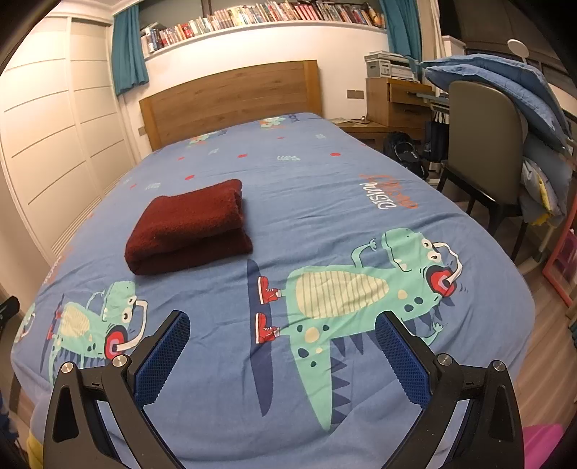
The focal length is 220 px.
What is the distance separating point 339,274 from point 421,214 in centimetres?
25.9

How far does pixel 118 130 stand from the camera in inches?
55.01

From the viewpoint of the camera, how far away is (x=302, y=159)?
758 millimetres

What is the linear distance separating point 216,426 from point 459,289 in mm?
383

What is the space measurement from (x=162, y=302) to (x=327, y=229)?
0.319 metres

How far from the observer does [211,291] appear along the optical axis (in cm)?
32.9

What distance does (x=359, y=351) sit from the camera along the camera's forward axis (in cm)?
23.9

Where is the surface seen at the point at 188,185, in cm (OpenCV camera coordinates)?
(-32.7, -20.9, 69.3)

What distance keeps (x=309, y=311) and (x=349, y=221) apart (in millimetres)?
215

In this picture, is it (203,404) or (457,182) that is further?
(457,182)

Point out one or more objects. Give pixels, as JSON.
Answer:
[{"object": "chair", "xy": [479, 172]}]

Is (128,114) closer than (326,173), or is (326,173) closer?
(326,173)

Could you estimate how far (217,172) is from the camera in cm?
75.0

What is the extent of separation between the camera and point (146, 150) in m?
1.702

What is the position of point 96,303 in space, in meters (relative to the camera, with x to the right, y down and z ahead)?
(-0.385, 0.116, 0.323)

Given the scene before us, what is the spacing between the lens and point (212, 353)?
25.4 cm

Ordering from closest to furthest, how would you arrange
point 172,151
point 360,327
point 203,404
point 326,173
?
point 203,404 → point 360,327 → point 326,173 → point 172,151

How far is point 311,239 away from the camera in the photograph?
395 mm
